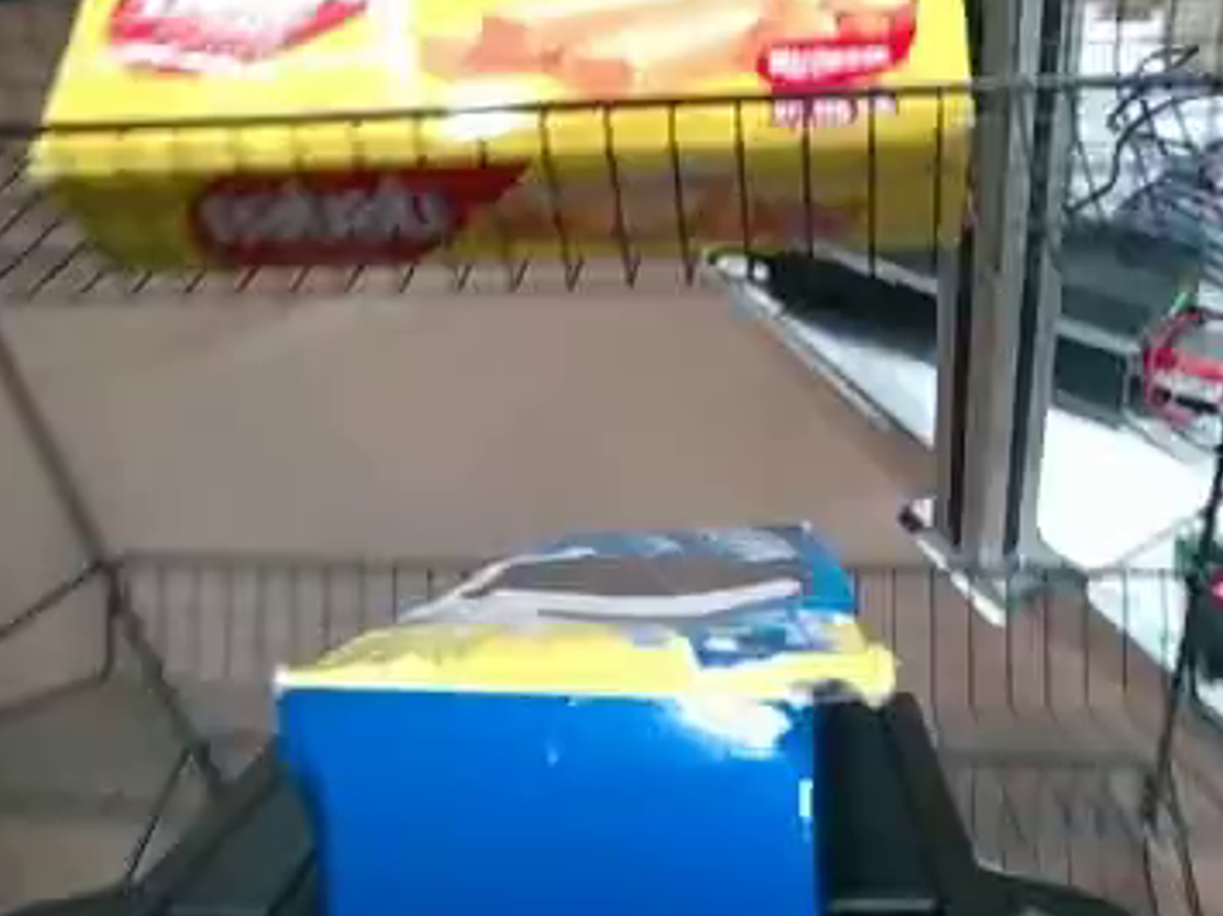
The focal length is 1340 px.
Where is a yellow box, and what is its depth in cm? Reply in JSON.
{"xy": [687, 46], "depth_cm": 27.5}
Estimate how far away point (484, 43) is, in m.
0.283
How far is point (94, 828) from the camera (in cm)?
59.9
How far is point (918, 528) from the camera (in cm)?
70.0
